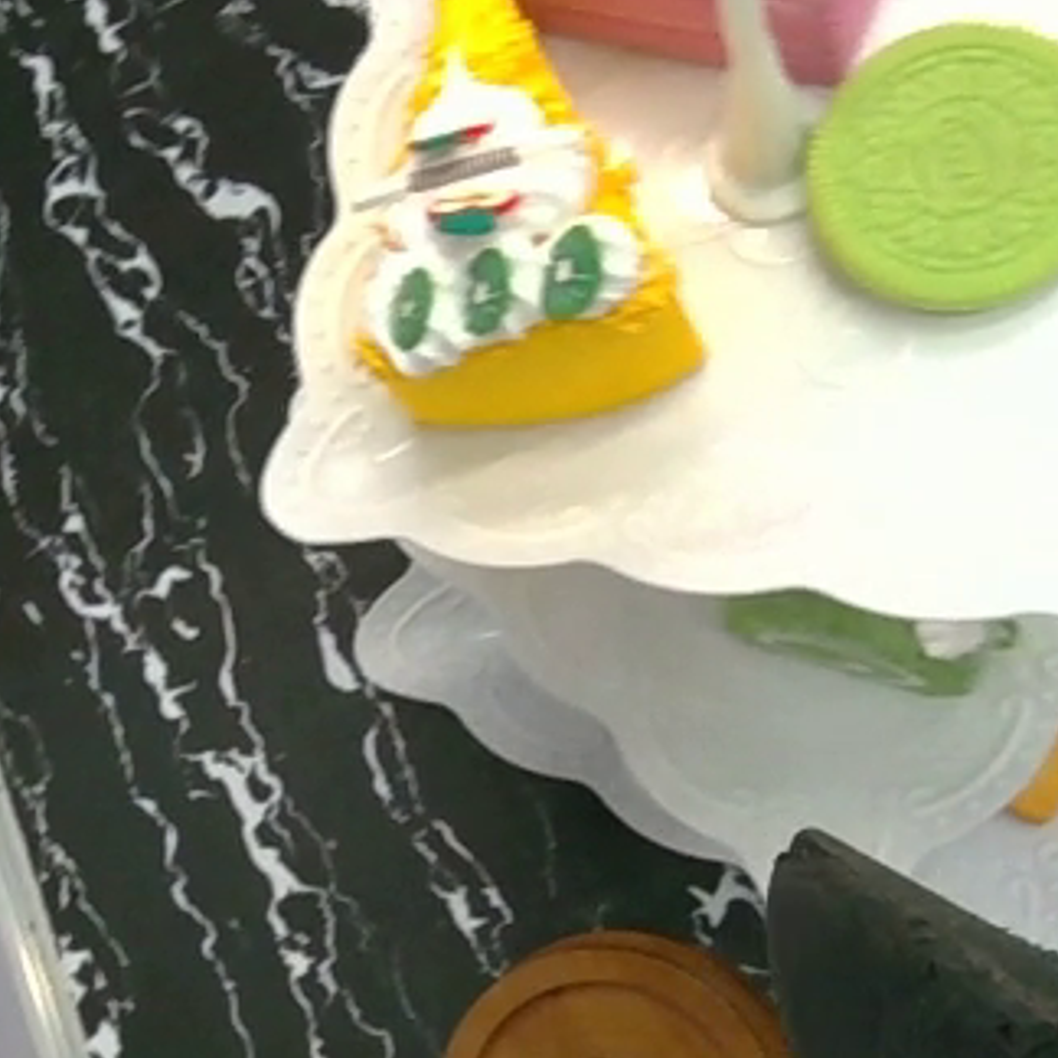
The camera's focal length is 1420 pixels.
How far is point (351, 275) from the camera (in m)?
0.24
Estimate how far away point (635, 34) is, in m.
0.23
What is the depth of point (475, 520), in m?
0.23
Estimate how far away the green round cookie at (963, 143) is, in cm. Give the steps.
Actual size ≈ 4.3 cm
Edges: (963, 24), (963, 308)
Apparent size = 308 - 24 = 284 px
Distance from the camera = focal length · actual size / apparent size = 1420 · 4.3 / 284 = 21.5 cm
